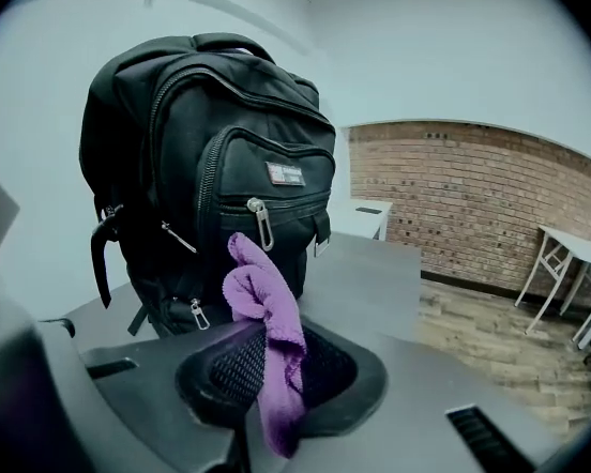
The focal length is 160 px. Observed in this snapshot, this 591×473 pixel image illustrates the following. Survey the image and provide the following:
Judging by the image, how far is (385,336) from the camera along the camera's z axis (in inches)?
10.09

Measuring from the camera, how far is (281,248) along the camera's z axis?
162mm

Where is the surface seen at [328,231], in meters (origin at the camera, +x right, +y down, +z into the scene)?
(0.046, -0.007, 0.223)

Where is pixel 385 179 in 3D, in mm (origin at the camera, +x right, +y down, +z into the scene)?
(826, -517, 1331)

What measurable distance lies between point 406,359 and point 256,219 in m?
0.33

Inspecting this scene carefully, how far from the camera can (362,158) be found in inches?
54.88

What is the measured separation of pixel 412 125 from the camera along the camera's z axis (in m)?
1.03

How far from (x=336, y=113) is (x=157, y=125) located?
1611 millimetres

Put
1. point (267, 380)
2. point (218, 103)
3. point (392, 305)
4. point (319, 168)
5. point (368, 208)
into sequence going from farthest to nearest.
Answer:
point (368, 208) → point (392, 305) → point (319, 168) → point (218, 103) → point (267, 380)

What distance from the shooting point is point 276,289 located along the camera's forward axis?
89 millimetres

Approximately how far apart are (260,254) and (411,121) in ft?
5.48

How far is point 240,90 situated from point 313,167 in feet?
0.40

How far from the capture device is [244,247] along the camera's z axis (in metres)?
0.10

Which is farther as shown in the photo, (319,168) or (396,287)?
(396,287)

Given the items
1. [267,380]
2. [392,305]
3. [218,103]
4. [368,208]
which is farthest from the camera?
[368,208]

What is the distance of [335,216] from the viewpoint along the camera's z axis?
3.070 feet

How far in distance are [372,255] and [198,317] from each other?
1.713 ft

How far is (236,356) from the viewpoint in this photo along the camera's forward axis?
0.204ft

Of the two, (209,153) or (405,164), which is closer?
(209,153)

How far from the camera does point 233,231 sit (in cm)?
10.8

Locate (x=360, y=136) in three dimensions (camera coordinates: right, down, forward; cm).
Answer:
(61.6, -93.3, 132.5)

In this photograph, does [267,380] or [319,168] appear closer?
[267,380]

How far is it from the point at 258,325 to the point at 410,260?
0.55 m
